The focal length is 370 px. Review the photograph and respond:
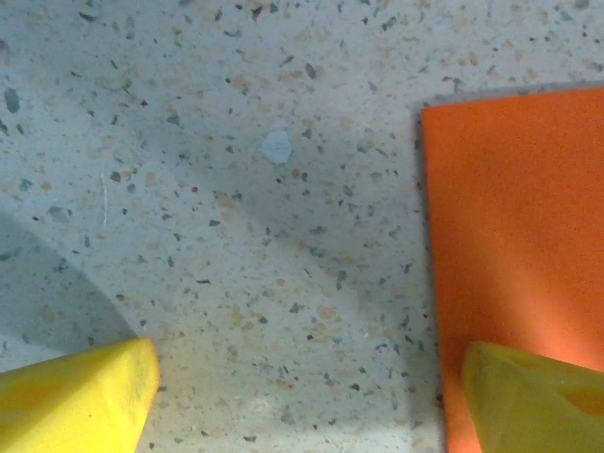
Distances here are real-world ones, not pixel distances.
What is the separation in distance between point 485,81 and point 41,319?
0.415 feet

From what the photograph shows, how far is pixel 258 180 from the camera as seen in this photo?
0.091 metres

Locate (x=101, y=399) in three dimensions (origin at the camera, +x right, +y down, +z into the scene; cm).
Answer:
(-4.0, 3.4, 7.2)

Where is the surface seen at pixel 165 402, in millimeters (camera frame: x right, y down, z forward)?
(-36, 46, 95)

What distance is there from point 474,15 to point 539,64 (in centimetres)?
2.1

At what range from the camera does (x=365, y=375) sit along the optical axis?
0.317 feet

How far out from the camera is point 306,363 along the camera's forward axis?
9.6 cm

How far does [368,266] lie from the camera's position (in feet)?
0.308

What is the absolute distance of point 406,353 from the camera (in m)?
0.097

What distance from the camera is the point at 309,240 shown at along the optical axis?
0.304 ft

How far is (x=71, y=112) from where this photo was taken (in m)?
0.088

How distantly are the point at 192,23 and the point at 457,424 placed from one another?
0.404 feet

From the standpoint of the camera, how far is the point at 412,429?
9.9 cm
